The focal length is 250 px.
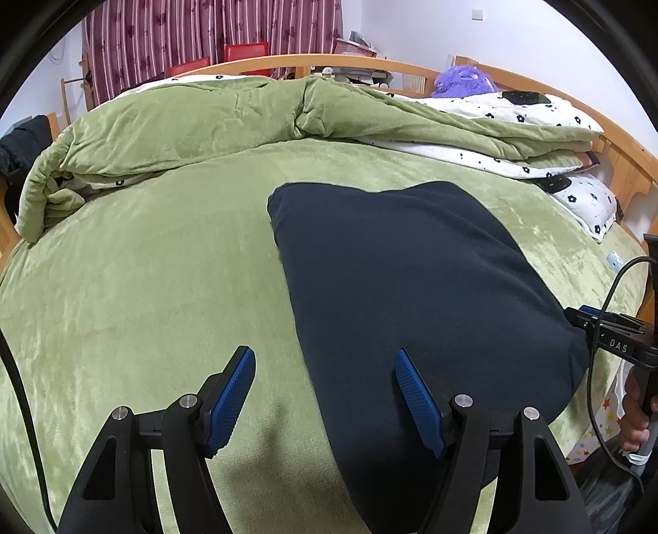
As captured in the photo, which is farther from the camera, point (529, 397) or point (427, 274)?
point (427, 274)

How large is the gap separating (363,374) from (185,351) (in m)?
0.160

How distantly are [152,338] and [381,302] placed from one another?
21.5cm

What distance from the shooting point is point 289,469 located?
5.54 inches

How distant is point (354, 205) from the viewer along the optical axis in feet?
0.804

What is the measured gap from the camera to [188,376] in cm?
18.3

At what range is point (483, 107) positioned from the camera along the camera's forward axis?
519 mm

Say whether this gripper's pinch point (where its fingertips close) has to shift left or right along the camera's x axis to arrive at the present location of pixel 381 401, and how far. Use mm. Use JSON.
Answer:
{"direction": "right", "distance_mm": 30}

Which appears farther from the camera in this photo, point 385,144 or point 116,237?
point 385,144

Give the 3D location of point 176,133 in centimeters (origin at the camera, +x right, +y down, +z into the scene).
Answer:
(-36.2, -37.1, 45.5)

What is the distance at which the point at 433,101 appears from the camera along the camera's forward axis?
622 mm

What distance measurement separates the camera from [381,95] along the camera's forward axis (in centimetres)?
54.9

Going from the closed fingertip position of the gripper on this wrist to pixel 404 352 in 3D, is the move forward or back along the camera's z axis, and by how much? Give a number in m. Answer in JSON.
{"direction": "back", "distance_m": 0.018}

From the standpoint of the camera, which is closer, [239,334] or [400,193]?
[239,334]

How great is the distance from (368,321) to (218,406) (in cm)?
10.6

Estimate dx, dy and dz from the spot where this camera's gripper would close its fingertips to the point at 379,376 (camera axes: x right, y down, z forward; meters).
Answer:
(0.030, 0.015, 0.000)

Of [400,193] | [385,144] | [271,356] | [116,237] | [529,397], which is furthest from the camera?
[385,144]

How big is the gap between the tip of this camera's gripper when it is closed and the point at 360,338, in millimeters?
30

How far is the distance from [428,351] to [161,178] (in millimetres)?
611

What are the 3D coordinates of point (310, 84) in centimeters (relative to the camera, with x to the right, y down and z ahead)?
(-3.8, -53.4, 51.5)

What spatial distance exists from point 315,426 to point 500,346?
0.454 ft

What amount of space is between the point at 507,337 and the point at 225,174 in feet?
1.634

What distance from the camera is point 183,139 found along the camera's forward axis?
464 mm

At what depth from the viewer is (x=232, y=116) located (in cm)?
50.9

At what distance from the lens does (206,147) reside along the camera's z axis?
487mm

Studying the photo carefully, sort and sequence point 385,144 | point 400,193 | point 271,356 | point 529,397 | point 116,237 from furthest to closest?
1. point 385,144
2. point 116,237
3. point 400,193
4. point 271,356
5. point 529,397

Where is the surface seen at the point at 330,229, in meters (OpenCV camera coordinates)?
(0.004, -0.049, 0.219)
